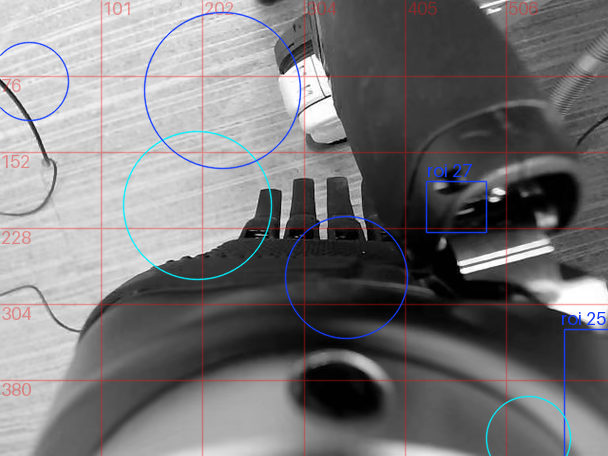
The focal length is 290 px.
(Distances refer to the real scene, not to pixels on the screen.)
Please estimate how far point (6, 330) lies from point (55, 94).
About 524 millimetres
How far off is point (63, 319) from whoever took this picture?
About 627 millimetres
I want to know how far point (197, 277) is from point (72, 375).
About 29 millimetres
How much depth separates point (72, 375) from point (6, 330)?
About 564 millimetres
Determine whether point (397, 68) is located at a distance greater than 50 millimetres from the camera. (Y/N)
Y
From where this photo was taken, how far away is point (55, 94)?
About 587 millimetres
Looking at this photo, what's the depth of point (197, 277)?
About 72 millimetres
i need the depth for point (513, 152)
About 49 millimetres
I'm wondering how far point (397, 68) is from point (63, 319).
About 828 millimetres
